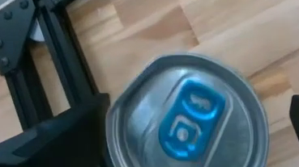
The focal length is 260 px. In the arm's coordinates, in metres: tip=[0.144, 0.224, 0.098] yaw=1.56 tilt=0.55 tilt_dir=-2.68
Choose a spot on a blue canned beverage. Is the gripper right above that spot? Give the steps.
Blue canned beverage: at (187, 129)
Spot straight below the gripper: (201, 105)
Gap right in the image ≈ 0.000 m
Gap up in the image ≈ -0.007 m
Image right, in the arm's axes = (cos(yaw), sin(yaw)) = (cos(1.56), sin(1.56)) = (0.011, 1.000)
Image up, in the arm's axes = (-sin(yaw), cos(yaw)) = (-1.000, 0.011)
Move = gap right * image right + gap up * image up = 0.000 * (0.011, 1.000) + (-0.007) * (-1.000, 0.011) = (0.007, 0.000) m
Target = tip + move = (0.144, 0.224) + (0.007, 0.000) = (0.151, 0.224) m
Length of the move = sqrt(0.007^2 + 0.000^2) = 0.007 m
Lined up (within 0.02 m)? 0.007 < 0.02, so yes
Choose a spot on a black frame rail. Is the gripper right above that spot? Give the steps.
Black frame rail: at (61, 50)
Spot straight below the gripper: (201, 105)
Gap right in the image ≈ -0.142 m
Gap up in the image ≈ 0.043 m
Image right, in the arm's axes = (cos(yaw), sin(yaw)) = (cos(1.56), sin(1.56)) = (0.011, 1.000)
Image up, in the arm's axes = (-sin(yaw), cos(yaw)) = (-1.000, 0.011)
Move = gap right * image right + gap up * image up = -0.142 * (0.011, 1.000) + 0.043 * (-1.000, 0.011) = (-0.045, -0.142) m
Target = tip + move = (0.144, 0.224) + (-0.045, -0.142) = (0.099, 0.082) m
Length of the move = sqrt((-0.045)^2 + (-0.142)^2) = 0.149 m
Lined up (within 0.02 m)? 0.149 >= 0.02, so no
